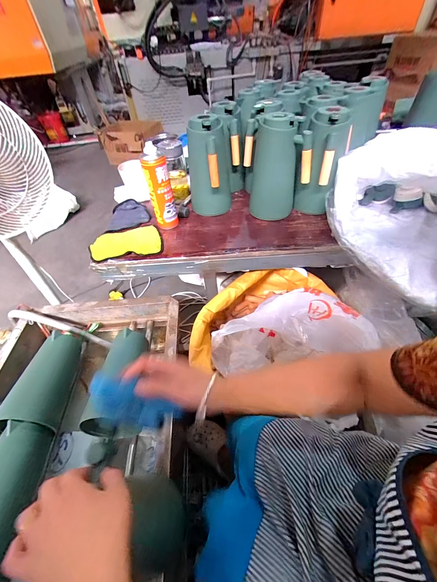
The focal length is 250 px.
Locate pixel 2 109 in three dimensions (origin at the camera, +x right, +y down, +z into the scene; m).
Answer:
(-0.536, -0.451, 0.613)

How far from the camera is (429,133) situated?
2.764 ft

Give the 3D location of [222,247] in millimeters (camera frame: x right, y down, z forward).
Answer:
(12, -120, 684)

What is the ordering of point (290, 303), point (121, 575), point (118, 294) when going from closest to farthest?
point (121, 575), point (290, 303), point (118, 294)

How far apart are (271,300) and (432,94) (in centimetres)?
106.3

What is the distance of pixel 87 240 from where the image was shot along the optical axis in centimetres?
215.6

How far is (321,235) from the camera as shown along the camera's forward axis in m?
0.700

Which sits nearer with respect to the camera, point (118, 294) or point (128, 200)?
point (128, 200)

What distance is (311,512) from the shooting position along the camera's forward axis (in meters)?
0.357

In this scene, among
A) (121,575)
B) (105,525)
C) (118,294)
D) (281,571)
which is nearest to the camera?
(121,575)

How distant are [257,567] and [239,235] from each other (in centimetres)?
66.0

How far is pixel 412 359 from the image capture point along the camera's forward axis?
28.0 centimetres

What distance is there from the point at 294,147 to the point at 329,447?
66.9cm

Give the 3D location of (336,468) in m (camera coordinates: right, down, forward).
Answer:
(0.184, 0.277, 0.385)

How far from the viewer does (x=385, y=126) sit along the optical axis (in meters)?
1.212

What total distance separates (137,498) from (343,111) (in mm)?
939

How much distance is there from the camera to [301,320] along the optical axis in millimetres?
597

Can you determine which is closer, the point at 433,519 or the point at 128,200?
the point at 433,519

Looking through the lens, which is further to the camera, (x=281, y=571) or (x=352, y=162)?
(x=352, y=162)

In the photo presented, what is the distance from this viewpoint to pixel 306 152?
0.621m

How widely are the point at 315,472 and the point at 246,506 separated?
4.80 inches

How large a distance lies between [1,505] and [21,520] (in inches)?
13.82

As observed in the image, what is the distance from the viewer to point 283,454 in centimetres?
40.7
